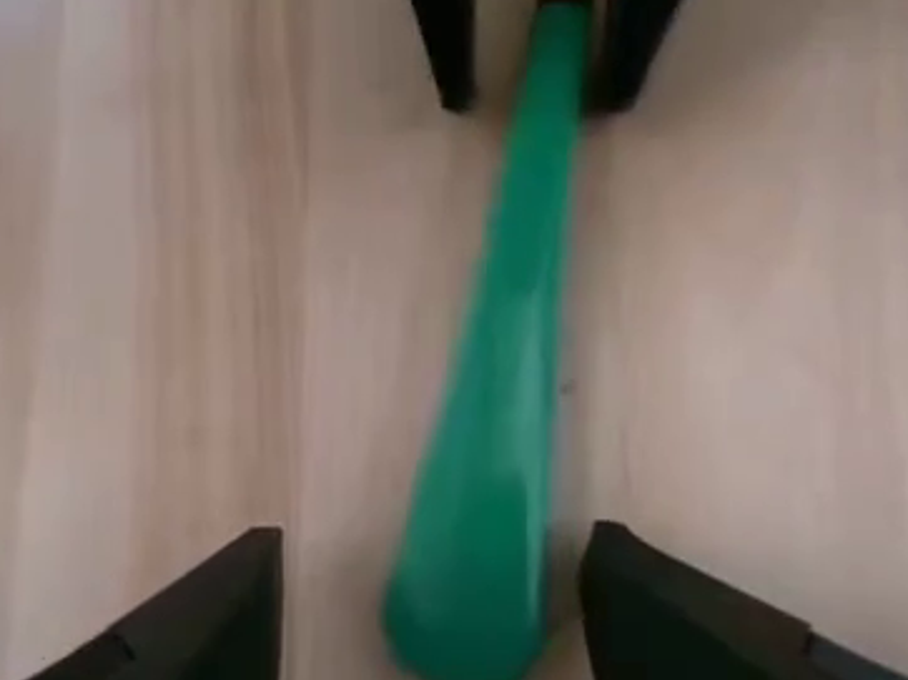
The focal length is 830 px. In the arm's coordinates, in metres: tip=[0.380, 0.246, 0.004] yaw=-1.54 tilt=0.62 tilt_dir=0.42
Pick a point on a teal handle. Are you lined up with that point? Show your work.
Teal handle: at (462, 605)
Where the gripper would land, going straight down: (443, 569)
Error right in the picture ~ 0.002 m
Error up in the picture ~ -0.005 m
Picture right, in the arm's axes = (cos(yaw), sin(yaw)) = (cos(-1.54), sin(-1.54)) = (0.031, -1.000)
Picture up, in the arm's axes = (-sin(yaw), cos(yaw)) = (1.000, 0.031)
Move = error right * picture right + error up * picture up = 0.002 * (0.031, -1.000) + (-0.005) * (1.000, 0.031) = (-0.005, -0.002) m
New position = tip + move = (0.380, 0.246) + (-0.005, -0.002) = (0.375, 0.244) m
Distance to move = sqrt((-0.005)**2 + (-0.002)**2) = 0.005 m
Lined up (within 0.02 m)? 0.005 < 0.02, so yes
